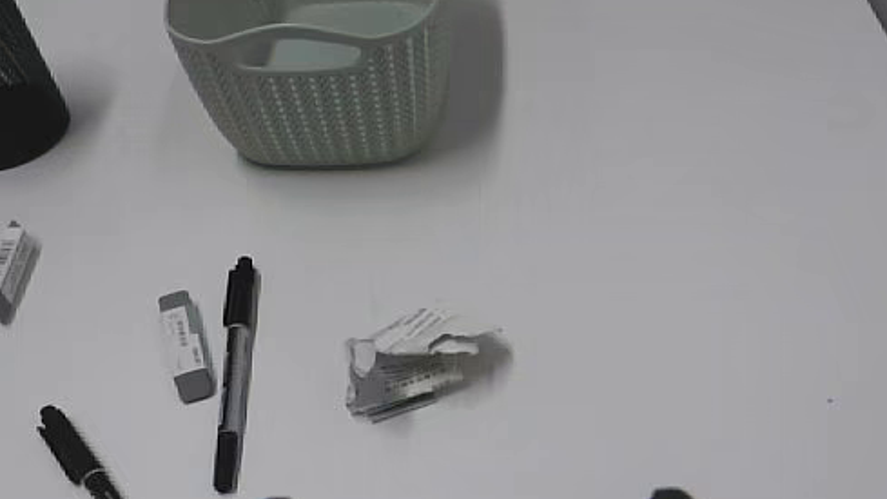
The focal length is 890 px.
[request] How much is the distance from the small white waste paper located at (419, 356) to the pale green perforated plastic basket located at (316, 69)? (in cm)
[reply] 16.3
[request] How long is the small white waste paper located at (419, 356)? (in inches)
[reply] 2.8
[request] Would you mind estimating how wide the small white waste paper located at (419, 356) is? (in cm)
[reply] 4.2
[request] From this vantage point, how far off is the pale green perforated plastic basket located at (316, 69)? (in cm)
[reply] 45.3
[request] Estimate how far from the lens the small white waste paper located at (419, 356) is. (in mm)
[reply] 408
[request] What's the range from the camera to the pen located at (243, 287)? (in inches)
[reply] 17.8
